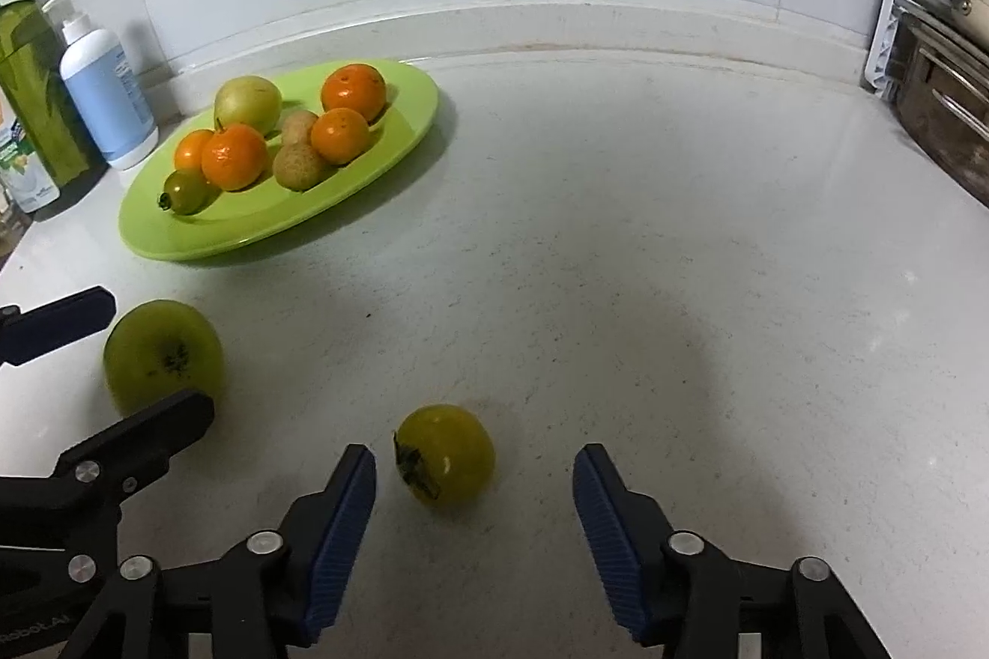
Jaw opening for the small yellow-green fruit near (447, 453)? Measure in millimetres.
26 millimeters
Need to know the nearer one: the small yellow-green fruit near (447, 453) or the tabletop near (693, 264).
The small yellow-green fruit
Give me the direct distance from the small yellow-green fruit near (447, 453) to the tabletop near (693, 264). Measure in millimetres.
135 millimeters
